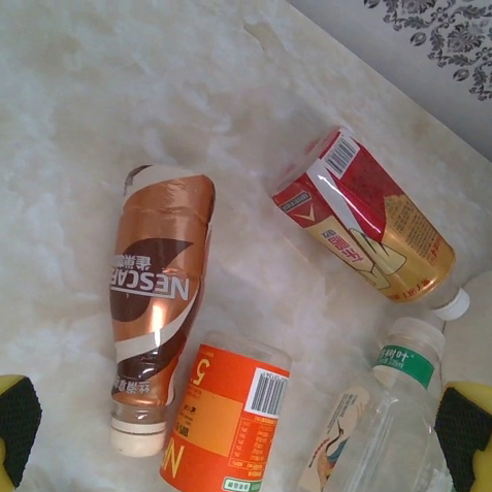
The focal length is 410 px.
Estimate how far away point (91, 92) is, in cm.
29.1
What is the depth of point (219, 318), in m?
0.29
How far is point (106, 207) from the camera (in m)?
0.28
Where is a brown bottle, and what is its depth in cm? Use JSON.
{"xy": [158, 289], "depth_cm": 22.0}
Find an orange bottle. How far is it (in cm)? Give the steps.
Location: (225, 402)
Opposite edges: (179, 407), (275, 433)
Size in pixels = √((275 - 179)² + (433 - 407)²) = 99 px
Real size ≈ 5.6 cm
Depth = focal length × real size / size in pixels = 410 × 5.6 / 99 = 23.2 cm
